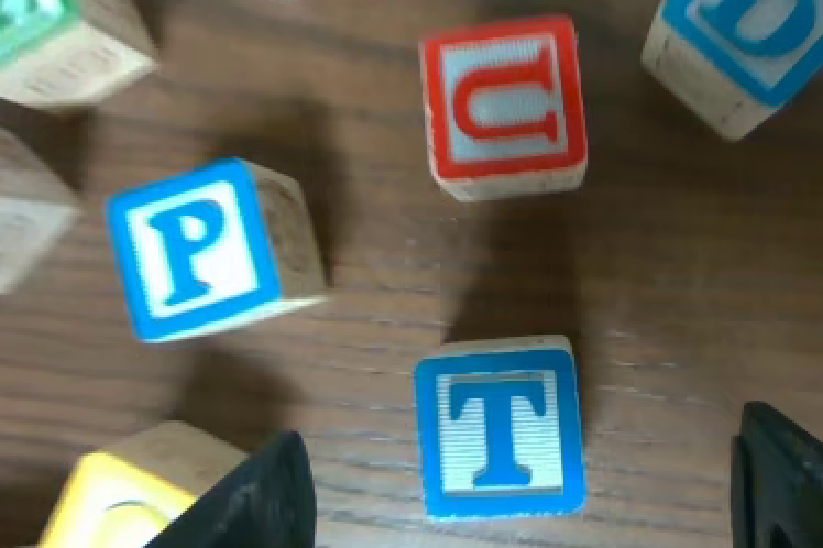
Query: Sweeping left in the camera image, does the gripper travel toward or away from the wooden cube seen at column 23, row 1?
Result: toward
Query: Which side border of the image, right or left, has less space between it and the wooden cube seen at column 23, row 1?
Result: left
